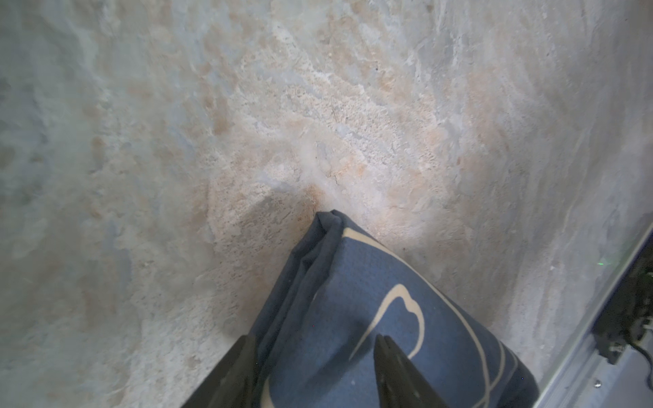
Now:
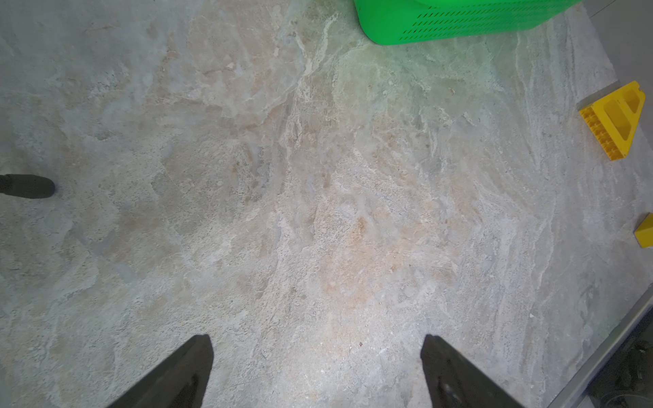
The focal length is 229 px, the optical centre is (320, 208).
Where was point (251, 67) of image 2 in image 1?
out of view
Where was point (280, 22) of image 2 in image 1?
out of view
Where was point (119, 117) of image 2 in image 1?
out of view
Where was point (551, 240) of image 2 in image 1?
[586, 160]
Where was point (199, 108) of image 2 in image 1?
out of view
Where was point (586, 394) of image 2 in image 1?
[590, 333]
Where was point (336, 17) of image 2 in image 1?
out of view
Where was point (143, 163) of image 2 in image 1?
out of view
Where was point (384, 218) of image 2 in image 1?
[354, 178]
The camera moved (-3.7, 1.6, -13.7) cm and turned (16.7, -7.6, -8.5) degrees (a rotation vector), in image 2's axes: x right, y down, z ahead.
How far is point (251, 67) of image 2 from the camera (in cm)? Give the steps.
Match in image 1: out of view, so can't triangulate
Depth ≈ 24.5 cm
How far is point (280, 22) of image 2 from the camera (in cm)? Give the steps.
Match in image 1: out of view, so can't triangulate
Depth ≈ 25.7 cm
